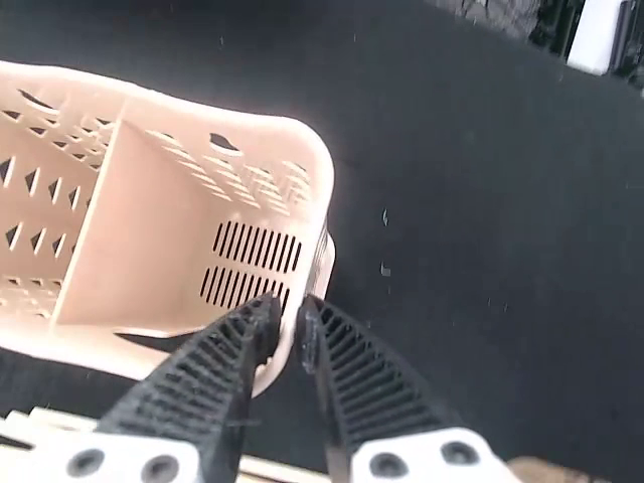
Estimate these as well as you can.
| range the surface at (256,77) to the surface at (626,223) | 0.268 metres |
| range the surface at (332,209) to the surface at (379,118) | 0.071 metres |
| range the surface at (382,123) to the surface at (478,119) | 0.066 metres |
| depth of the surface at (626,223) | 0.310 metres |
